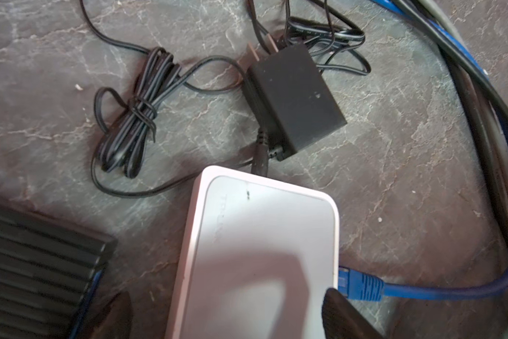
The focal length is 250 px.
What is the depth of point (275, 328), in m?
0.100
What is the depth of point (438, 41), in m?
0.211
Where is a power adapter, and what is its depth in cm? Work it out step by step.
Position in the image: (289, 98)
Edges: (266, 57), (312, 143)
Size in pixels = √((312 - 266)² + (143 - 57)²) = 98 px
Actual size ≈ 4.7 cm
Depth = focal length × actual size / size in pixels = 250 × 4.7 / 98 = 12.0 cm
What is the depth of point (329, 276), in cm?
11.2
